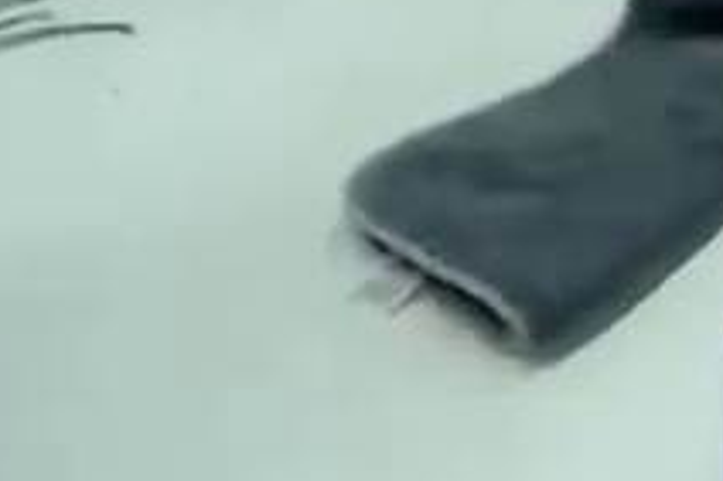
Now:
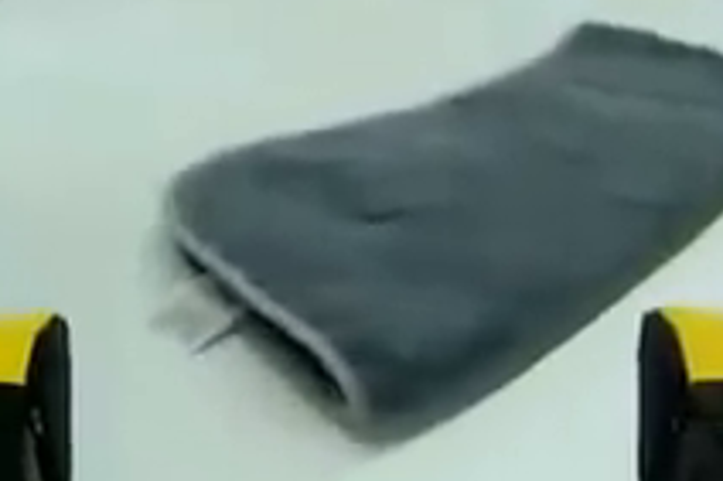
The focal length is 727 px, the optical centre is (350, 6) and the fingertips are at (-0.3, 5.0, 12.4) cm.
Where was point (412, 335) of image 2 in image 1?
[558, 275]
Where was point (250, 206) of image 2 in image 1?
[418, 192]
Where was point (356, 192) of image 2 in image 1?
[504, 167]
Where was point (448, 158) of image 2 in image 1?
[575, 127]
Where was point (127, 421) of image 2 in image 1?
[342, 379]
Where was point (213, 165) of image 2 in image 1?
[381, 162]
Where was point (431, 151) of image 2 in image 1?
[561, 123]
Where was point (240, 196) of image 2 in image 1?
[409, 185]
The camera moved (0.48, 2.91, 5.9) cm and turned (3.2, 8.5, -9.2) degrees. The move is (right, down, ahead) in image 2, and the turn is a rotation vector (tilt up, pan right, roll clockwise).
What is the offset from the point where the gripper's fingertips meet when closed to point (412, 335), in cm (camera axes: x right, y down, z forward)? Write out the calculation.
In image 1: (558, 275)
Lens distortion: too large to triangulate
Estimated depth ≈ 21.3 cm
Right of the camera ≈ 2.0 cm
Down from the camera ≈ 10.4 cm
From the fingertips = (right, down, depth) - fingertips = (2.0, 10.4, 21.3) - (-0.3, 5.0, 12.4) = (2.3, 5.4, 8.9) cm
Between the fingers? no
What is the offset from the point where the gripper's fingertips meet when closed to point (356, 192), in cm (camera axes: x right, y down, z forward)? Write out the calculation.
In image 1: (504, 167)
Lens distortion: too large to triangulate
Estimated depth ≈ 30.0 cm
Right of the camera ≈ 0.2 cm
Down from the camera ≈ 7.9 cm
From the fingertips = (right, down, depth) - fingertips = (0.2, 7.9, 30.0) - (-0.3, 5.0, 12.4) = (0.5, 2.9, 17.6) cm
Between the fingers? no
